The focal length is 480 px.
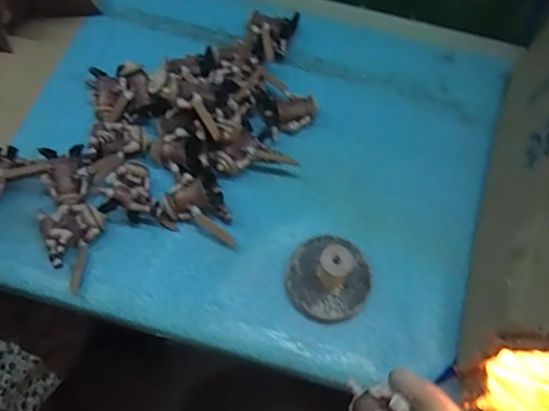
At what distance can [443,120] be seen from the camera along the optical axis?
531 mm

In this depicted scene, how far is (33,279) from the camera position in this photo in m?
0.440

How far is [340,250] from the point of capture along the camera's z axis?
1.352ft

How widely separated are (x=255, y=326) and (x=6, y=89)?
15.55 inches

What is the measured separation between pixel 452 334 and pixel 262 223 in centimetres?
20.2

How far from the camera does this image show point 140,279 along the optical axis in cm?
44.9

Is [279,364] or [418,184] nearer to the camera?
[279,364]

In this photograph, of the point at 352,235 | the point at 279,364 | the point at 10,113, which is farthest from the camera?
the point at 10,113

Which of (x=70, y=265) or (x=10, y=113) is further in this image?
(x=10, y=113)

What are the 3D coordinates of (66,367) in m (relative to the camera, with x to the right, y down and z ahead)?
(-0.281, 0.218, 0.652)

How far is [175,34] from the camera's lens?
22.67 inches

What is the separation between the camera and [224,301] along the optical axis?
44.1 centimetres

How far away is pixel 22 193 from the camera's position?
47.9 centimetres

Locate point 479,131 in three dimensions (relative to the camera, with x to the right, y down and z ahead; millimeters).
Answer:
(221, -80, 520)

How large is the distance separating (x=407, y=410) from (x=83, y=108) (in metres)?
0.423

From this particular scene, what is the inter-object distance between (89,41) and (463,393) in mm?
527

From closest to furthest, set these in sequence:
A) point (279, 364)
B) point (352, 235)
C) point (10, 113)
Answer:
point (279, 364) → point (352, 235) → point (10, 113)

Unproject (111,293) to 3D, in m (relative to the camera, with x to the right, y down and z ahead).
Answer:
(-0.150, 0.081, 0.444)

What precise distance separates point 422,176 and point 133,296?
0.307 meters

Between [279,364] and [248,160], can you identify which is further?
[248,160]

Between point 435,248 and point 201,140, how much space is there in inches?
9.80

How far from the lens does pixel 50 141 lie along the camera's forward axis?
0.504 metres

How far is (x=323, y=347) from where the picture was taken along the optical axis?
0.430 m
